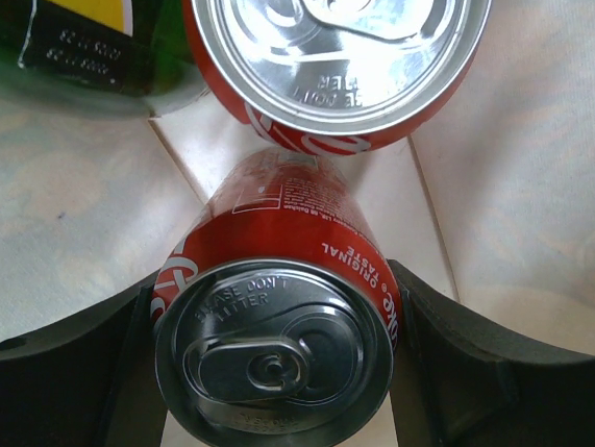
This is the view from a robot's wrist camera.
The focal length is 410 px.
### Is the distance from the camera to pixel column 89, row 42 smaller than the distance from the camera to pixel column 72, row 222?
yes

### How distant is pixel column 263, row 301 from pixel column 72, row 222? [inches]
3.4 in

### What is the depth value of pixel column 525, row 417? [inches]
2.1 in

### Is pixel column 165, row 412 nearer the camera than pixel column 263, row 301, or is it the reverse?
pixel column 263, row 301

